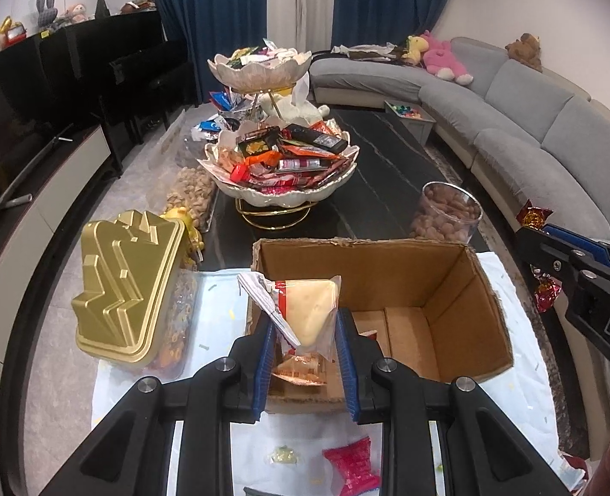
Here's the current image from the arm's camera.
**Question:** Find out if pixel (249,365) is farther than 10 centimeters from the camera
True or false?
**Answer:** false

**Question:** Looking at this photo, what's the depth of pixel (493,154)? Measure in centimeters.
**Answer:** 88.1 centimeters

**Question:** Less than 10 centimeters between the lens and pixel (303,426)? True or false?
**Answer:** false

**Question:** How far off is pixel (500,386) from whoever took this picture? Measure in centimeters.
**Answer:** 27.2 centimeters

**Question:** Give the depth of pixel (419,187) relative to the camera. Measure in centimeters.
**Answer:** 57.7 centimeters

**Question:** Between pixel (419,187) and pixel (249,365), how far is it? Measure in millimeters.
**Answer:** 604 millimeters

